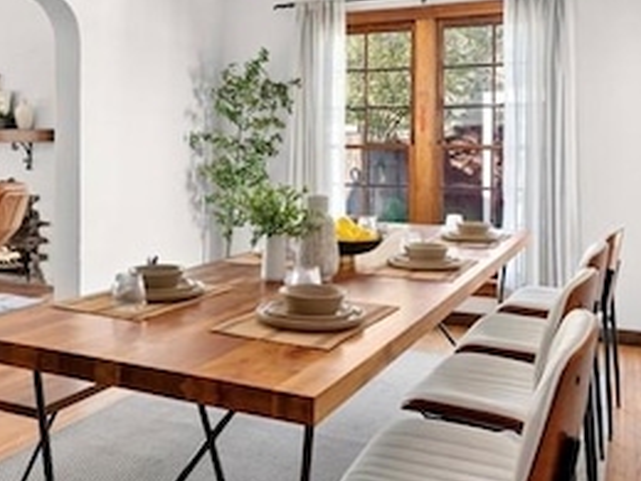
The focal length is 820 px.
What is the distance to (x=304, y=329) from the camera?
1917mm

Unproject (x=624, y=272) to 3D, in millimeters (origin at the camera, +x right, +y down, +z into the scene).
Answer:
(1828, 174, 5105)

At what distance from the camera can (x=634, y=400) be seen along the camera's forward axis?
159 inches

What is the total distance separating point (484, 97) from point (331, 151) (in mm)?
1094

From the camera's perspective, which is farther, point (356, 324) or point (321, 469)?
point (321, 469)

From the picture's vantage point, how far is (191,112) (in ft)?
18.7

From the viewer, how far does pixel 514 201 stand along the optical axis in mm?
5243

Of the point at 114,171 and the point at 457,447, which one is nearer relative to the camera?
the point at 457,447

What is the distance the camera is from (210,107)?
589 cm

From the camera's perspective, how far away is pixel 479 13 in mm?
5348

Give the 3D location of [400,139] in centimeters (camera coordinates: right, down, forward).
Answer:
(55, -71, 566)

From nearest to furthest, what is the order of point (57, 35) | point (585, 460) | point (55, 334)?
point (55, 334), point (585, 460), point (57, 35)

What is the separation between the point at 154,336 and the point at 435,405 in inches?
33.6

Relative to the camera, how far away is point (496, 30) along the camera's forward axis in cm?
536

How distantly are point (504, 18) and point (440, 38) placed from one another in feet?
1.51

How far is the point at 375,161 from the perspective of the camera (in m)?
5.75

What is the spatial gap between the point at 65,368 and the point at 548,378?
97 centimetres

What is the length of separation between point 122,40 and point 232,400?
12.6 feet

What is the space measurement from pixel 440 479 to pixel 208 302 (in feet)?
2.65

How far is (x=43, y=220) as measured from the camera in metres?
6.68

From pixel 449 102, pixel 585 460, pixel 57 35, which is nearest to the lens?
pixel 585 460

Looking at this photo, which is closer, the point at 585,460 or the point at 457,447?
the point at 457,447

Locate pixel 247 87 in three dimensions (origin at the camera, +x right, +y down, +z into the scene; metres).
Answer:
(-0.52, -1.10, 5.71)
